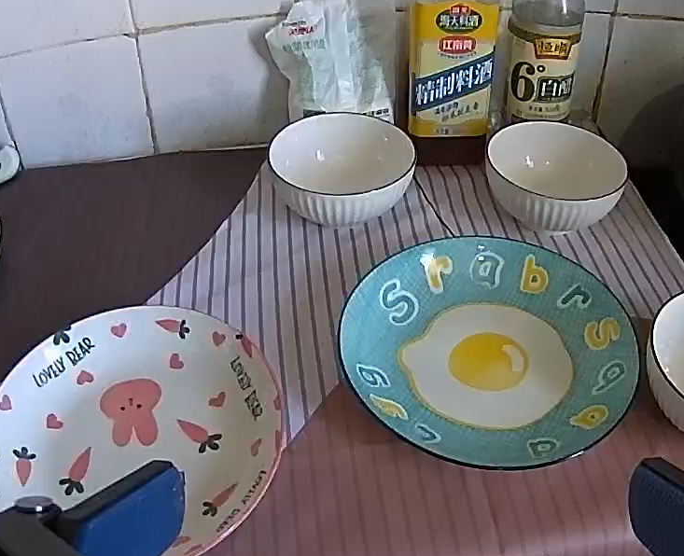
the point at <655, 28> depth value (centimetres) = 62
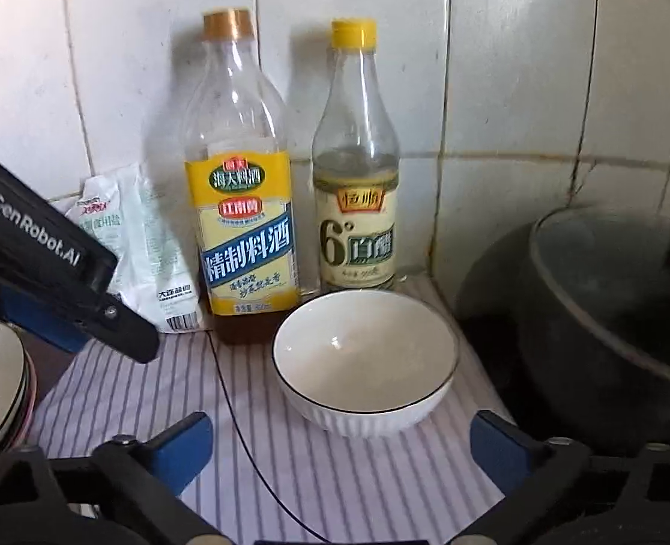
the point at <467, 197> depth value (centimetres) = 40
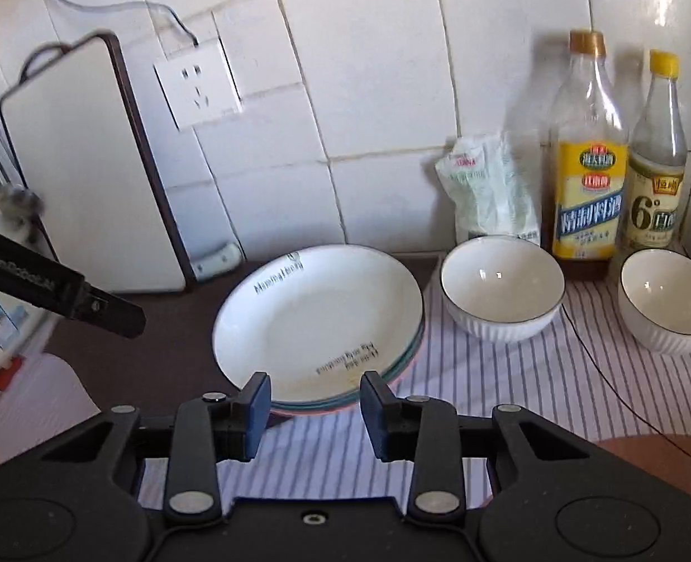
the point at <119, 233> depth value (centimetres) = 50
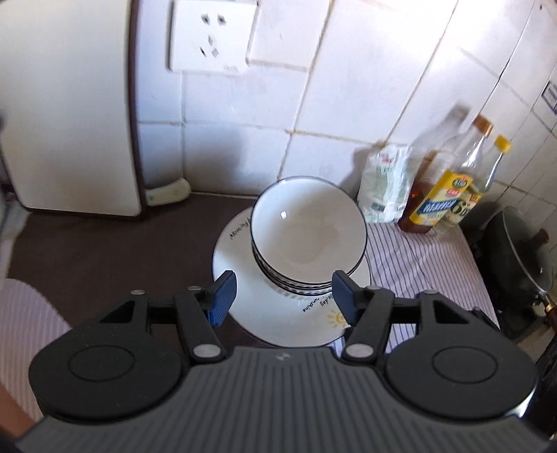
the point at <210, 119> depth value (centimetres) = 33
